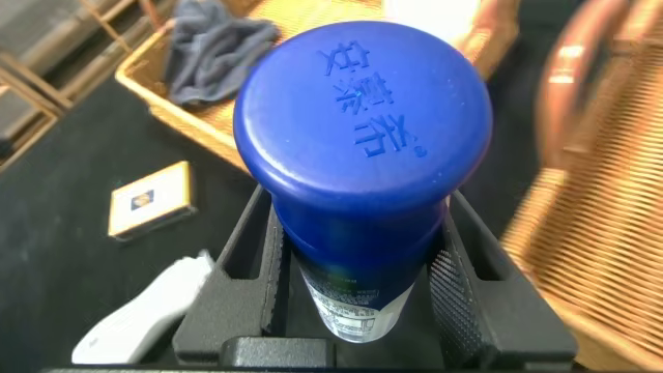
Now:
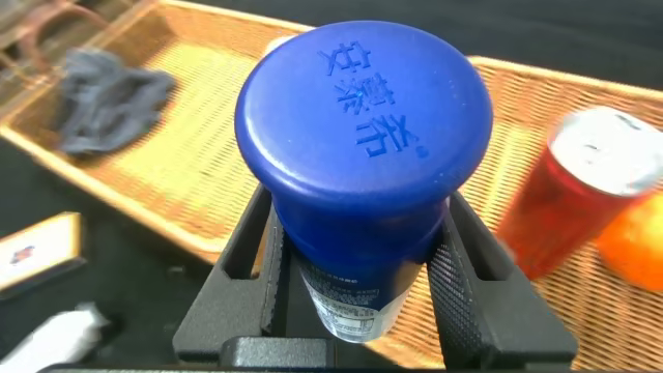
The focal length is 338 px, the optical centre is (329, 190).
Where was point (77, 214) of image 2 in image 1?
[188, 166]
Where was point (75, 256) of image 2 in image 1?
[187, 204]
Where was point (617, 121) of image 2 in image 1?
out of view
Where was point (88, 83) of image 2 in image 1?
[195, 31]
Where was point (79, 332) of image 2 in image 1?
[199, 279]
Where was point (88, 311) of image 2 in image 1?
[205, 259]
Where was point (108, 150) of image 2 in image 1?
[213, 101]
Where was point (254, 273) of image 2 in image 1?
on the gripper
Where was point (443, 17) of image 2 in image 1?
out of view
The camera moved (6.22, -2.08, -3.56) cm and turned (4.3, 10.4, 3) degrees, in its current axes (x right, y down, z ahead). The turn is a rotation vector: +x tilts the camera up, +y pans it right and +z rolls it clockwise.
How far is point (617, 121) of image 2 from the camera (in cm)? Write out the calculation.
Match in image 1: out of view, so can't triangulate
Depth: about 18.3 cm
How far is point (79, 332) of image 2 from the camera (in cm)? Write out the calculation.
Match in image 1: (199, 279)
Lens distortion: small
Without the rotation = (199, 279) rotated by (-4.3, -10.4, -3) degrees = (124, 326)
Shift in x = 124 - 79 = 45 px
Pixels from centre = 124 - 329 = -205 px
Depth = (focal length * move right - pixels from centre * move ahead) / shift = (338 * 6.22 - (-205) * (-3.56)) / 45 = (2102.36 - 729.8) / 45 = 1372.56 / 45 = 30.5 cm
